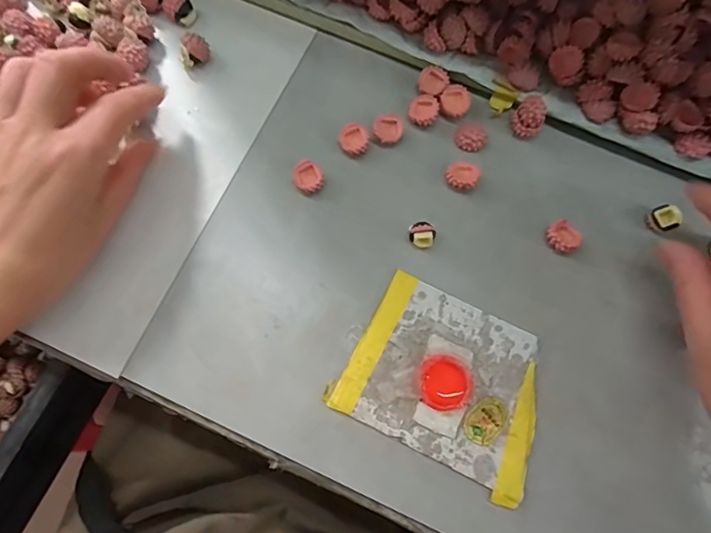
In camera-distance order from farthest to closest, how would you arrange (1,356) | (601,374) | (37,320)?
(1,356), (601,374), (37,320)

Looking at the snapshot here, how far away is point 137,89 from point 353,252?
156mm

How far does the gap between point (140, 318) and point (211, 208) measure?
0.264 feet

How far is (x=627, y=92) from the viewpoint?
29.6 cm

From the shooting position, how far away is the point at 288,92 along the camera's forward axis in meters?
0.32

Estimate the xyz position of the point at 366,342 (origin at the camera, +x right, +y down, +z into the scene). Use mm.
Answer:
(6, 45, 272)

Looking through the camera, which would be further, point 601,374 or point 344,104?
point 344,104

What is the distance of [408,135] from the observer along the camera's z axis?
1.022ft

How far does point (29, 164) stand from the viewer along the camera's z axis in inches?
8.62

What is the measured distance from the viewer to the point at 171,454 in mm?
412

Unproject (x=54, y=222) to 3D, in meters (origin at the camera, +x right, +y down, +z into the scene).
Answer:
(-0.156, -0.023, 0.232)

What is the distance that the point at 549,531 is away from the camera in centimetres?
25.8

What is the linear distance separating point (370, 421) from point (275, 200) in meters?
0.15

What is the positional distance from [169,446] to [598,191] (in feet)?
1.34

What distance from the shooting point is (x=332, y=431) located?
0.26 meters

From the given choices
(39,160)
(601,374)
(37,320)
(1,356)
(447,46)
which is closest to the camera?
(39,160)

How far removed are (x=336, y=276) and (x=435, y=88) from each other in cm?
14.5

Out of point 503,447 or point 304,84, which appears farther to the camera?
point 304,84

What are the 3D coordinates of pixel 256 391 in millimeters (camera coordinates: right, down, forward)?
(-58, 73, 267)

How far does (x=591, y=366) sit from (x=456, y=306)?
0.09 m

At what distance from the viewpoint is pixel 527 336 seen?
0.28 meters

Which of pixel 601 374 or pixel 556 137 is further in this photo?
pixel 556 137

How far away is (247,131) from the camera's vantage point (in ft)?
1.01
